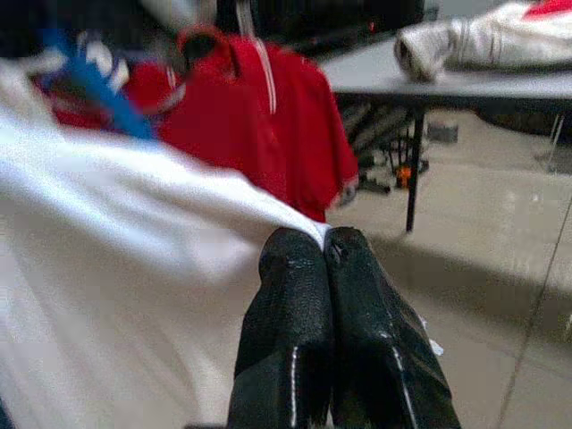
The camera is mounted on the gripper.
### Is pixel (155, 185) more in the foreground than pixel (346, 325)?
no

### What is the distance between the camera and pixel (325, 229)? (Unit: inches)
3.6 inches

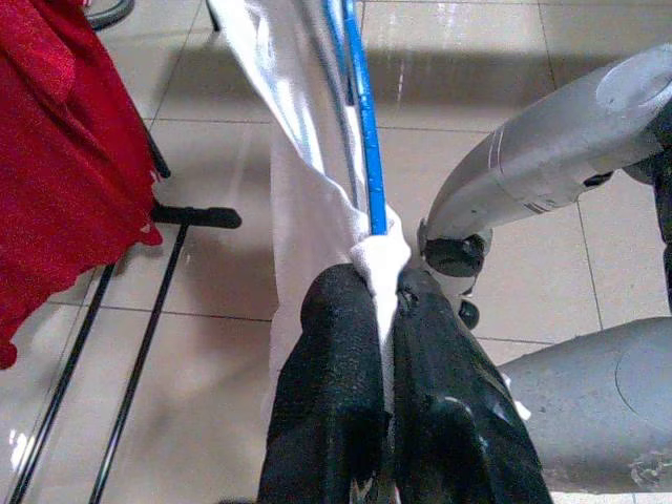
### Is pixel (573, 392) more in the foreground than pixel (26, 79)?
yes

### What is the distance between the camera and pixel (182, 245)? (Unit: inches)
40.7 inches

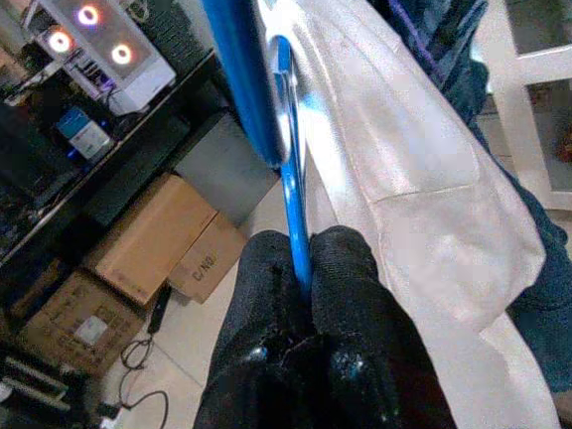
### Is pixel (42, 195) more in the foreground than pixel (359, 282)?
no

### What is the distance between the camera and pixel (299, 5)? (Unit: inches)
6.4 inches

